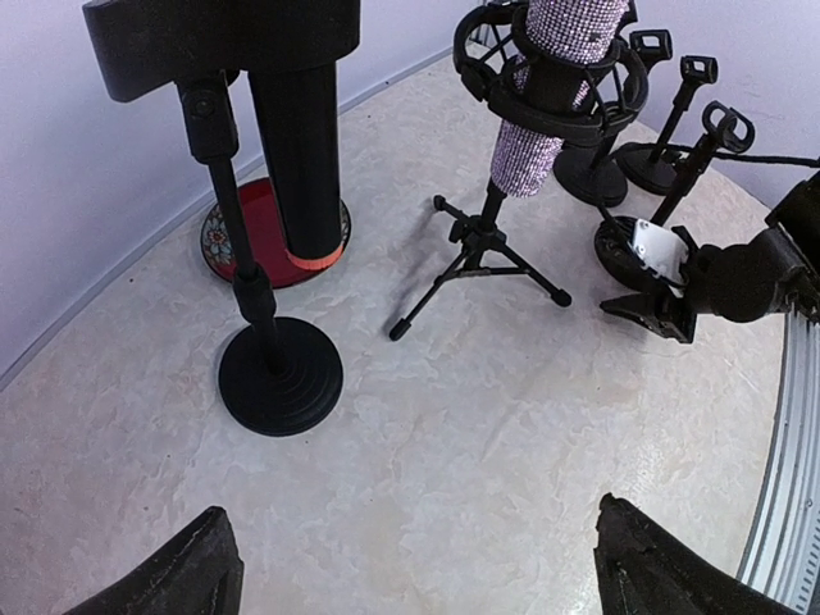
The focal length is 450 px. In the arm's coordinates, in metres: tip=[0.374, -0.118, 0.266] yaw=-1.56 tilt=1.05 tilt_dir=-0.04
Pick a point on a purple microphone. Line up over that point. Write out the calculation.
Purple microphone: at (577, 31)
Spot straight below the gripper: (385, 564)
Gap right in the image ≈ 0.065 m
Gap up in the image ≈ 0.167 m
Image right, in the arm's axes = (cos(yaw), sin(yaw)) = (cos(-1.56), sin(-1.56)) = (0.011, -1.000)
Image up, in the arm's axes = (-sin(yaw), cos(yaw)) = (1.000, 0.011)
Move = gap right · image right + gap up · image up = 0.065 · (0.011, -1.000) + 0.167 · (1.000, 0.011) = (0.168, -0.063) m
Goal = tip + move = (0.374, -0.118) + (0.168, -0.063) = (0.542, -0.181) m
Distance to move = √(0.168² + (-0.063)²) = 0.179 m
Lined up before moving (within 0.02 m)? 0.179 ≥ 0.02, so no
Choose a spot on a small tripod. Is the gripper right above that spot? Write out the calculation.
Small tripod: at (479, 236)
Spot straight below the gripper: (385, 564)
Gap right in the image ≈ 0.079 m
Gap up in the image ≈ 0.266 m
Image right, in the arm's axes = (cos(yaw), sin(yaw)) = (cos(-1.56), sin(-1.56)) = (0.011, -1.000)
Image up, in the arm's axes = (-sin(yaw), cos(yaw)) = (1.000, 0.011)
Move = gap right · image right + gap up · image up = 0.079 · (0.011, -1.000) + 0.266 · (1.000, 0.011) = (0.267, -0.076) m
Goal = tip + move = (0.374, -0.118) + (0.267, -0.076) = (0.641, -0.194) m
Distance to move = √(0.267² + (-0.076)²) = 0.278 m
Lined up (within 0.02 m)? 0.278 ≥ 0.02, so no
